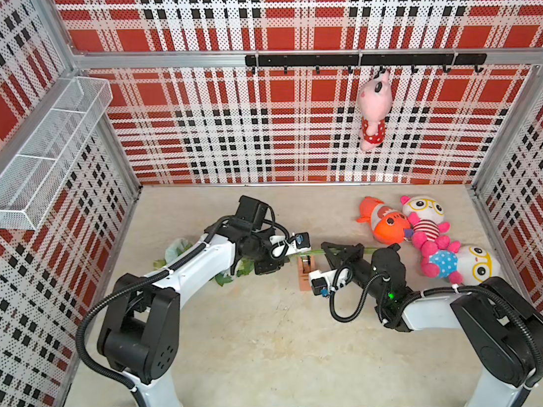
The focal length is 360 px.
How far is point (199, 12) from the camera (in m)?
0.84
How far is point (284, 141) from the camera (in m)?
1.17
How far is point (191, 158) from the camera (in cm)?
120.5
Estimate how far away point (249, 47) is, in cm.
90.8
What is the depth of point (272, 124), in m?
1.10
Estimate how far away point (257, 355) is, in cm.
87.8
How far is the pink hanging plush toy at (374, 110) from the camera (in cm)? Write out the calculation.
Actual span: about 18.0 cm
Endpoints: (374, 75), (374, 145)
Span in pixels = 145 - 75 = 70 px
Distance from the camera = focal length * actual span / span in pixels = 360 * 18.0 / 70 = 92.6 cm
